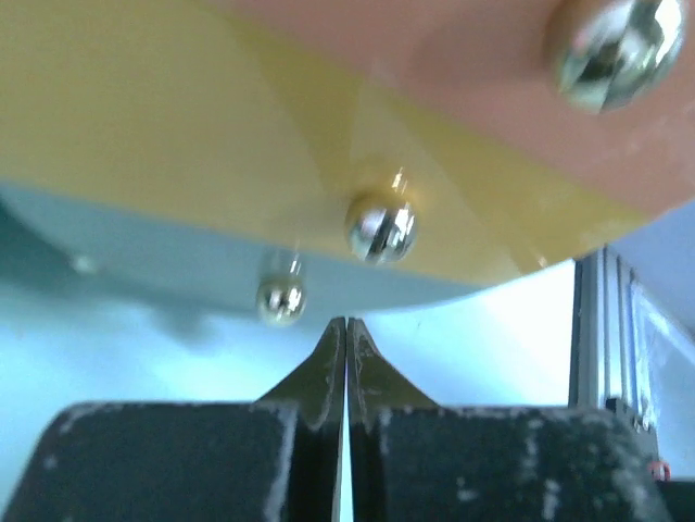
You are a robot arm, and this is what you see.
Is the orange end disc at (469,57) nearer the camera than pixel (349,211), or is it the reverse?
The orange end disc at (469,57) sits closer.
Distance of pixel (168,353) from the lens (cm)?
Roughly 21.3 centimetres.
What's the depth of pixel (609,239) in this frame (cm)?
16.6 centimetres.
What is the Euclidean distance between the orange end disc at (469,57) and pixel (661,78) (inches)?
~1.3 inches
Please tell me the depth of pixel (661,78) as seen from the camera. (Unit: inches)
Around 2.9 inches.
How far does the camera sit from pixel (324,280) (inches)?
It's roughly 7.3 inches from the lens.
